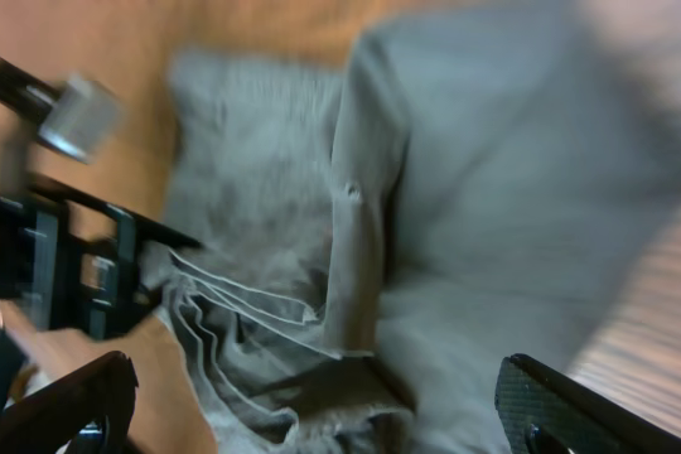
- the grey cloth @ x=491, y=163 L-R distance from jaws: 3.2 inches right.
- TCP to the grey cloth @ x=491, y=163 along tool axis: 4.5 inches.
